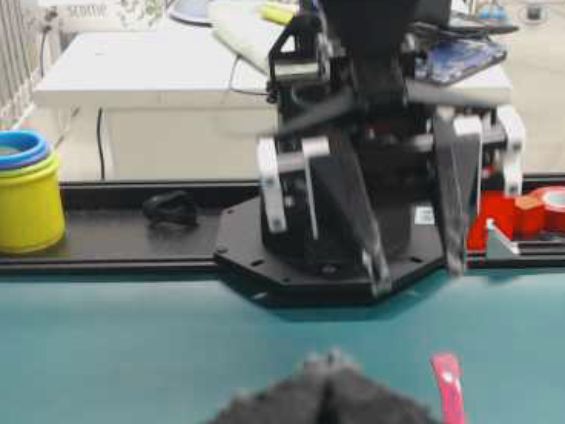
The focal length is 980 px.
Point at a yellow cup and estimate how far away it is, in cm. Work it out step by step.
Position in the image: (11, 200)
Endpoints: (11, 170), (25, 252)
Size in pixels = sqrt((25 - 11)^2 + (252 - 170)^2) = 83 px
True size: about 7.3 cm
Distance = focal length * true size / size in pixels = 980 * 7.3 / 83 = 86.2 cm
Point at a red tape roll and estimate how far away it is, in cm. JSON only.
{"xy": [558, 208], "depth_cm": 86.5}
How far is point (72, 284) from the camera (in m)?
0.795
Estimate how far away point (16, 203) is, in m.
0.820
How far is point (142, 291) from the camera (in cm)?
78.3
